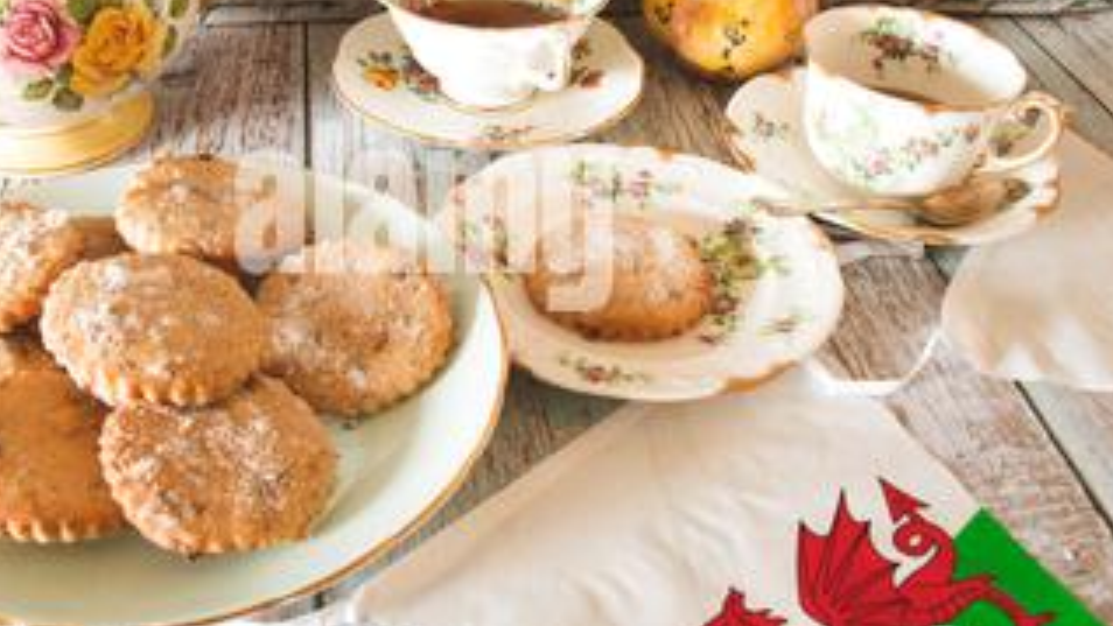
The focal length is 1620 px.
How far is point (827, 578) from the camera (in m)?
0.557
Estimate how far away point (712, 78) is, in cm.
80.9
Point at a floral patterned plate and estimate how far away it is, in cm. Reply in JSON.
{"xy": [726, 232], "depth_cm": 68.5}
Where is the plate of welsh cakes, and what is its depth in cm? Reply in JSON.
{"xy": [152, 400], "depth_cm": 54.6}
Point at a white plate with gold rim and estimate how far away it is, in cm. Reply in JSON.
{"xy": [138, 568], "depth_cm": 52.9}
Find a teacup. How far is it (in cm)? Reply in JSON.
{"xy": [915, 103], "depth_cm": 66.7}
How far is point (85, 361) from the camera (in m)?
0.547
